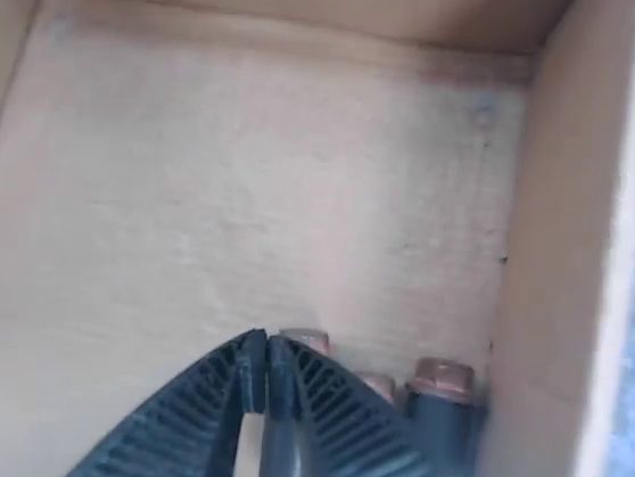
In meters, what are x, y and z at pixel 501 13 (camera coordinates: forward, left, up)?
(0.147, -0.052, 0.064)

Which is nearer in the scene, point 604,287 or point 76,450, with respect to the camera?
point 604,287

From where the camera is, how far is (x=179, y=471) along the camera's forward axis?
8.2 centimetres

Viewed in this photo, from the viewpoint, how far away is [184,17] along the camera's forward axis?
172 millimetres

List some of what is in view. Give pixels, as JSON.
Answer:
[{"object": "box", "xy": [567, 205]}, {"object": "sleeved bolt", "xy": [280, 461]}]

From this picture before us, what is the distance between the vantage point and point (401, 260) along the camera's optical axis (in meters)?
0.16

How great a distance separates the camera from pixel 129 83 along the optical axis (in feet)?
0.58

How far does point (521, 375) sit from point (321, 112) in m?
0.10

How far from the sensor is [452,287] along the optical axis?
156mm

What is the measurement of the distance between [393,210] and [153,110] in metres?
0.09

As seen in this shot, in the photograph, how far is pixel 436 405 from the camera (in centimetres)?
13.9

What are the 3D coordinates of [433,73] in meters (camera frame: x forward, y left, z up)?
(0.162, -0.036, 0.051)

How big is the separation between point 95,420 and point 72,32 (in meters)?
0.13

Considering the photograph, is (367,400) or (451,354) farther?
(451,354)

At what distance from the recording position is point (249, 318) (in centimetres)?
16.2

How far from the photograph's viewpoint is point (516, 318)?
0.14 m

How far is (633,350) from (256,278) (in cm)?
11.4

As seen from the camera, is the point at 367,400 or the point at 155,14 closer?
the point at 367,400
